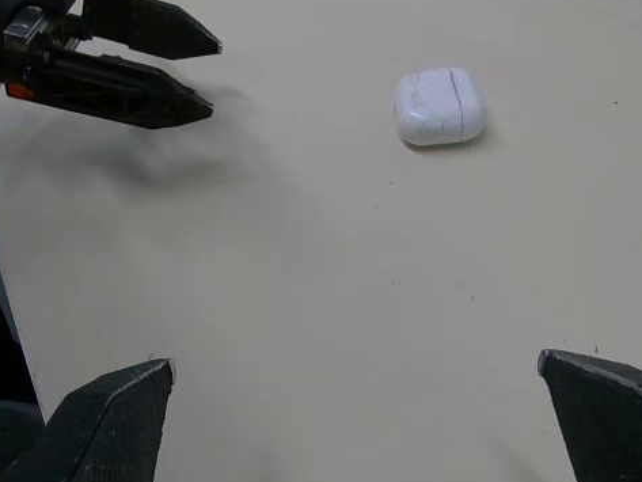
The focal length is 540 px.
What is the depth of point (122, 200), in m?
0.273
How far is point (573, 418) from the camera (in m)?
0.092
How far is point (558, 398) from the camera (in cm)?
9.8
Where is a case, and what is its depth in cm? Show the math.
Location: (439, 106)
Endpoints: (396, 113), (482, 101)
Span in pixels = sqrt((482 - 396)**2 + (113 - 101)**2) = 87 px
Physical span ~ 4.2 cm
Distance from the camera = focal length * physical span / span in pixels = 540 * 4.2 / 87 = 26.1 cm
